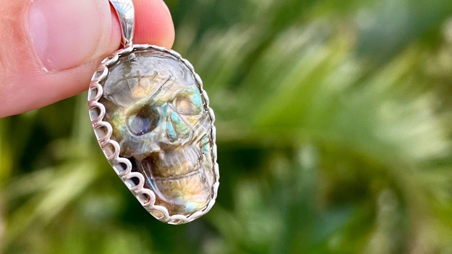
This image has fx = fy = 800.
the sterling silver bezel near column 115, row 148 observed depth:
0.118 meters.
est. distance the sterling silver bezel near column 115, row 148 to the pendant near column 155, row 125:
0.007 meters.
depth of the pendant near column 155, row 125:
0.120 meters.
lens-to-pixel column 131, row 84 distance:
0.119 meters.
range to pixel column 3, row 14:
0.109 meters.
